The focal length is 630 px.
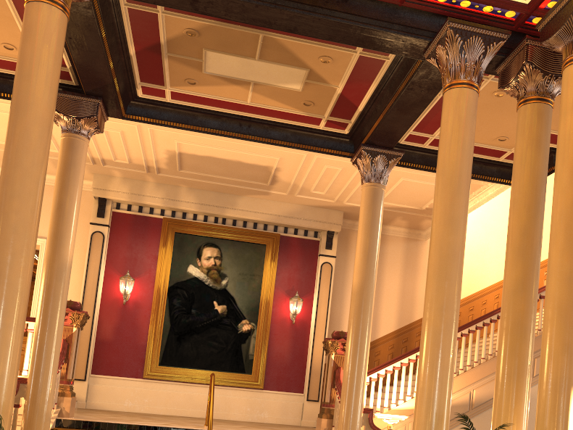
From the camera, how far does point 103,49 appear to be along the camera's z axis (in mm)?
7949

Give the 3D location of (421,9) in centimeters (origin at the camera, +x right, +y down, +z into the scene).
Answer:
(135, -202, 686)

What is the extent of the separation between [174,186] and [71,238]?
5.11 meters

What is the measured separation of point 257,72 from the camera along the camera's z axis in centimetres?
863

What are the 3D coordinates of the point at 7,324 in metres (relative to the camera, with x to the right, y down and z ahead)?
(-2.32, 0.91, 5.35)

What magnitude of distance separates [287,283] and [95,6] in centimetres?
795

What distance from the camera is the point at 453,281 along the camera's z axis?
19.7 feet

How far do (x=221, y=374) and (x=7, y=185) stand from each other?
8.46 meters

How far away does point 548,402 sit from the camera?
505 centimetres

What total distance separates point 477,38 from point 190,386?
30.5 ft

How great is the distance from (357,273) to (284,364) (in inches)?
197

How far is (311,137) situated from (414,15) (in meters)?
3.41

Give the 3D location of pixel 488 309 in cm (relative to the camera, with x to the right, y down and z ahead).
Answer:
(488, 220, 1479)

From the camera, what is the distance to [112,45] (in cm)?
818

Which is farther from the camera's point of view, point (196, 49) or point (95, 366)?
point (95, 366)

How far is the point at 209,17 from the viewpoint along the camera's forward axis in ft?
25.0

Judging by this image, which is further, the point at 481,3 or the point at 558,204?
the point at 481,3

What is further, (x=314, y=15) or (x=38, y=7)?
(x=314, y=15)

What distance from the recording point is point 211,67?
341 inches

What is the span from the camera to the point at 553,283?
17.6 ft

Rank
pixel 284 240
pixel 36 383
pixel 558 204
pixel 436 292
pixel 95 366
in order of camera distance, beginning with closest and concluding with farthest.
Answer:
pixel 558 204 < pixel 436 292 < pixel 36 383 < pixel 95 366 < pixel 284 240

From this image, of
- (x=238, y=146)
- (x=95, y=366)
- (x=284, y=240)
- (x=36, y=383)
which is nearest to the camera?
(x=36, y=383)

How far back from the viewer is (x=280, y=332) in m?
13.7
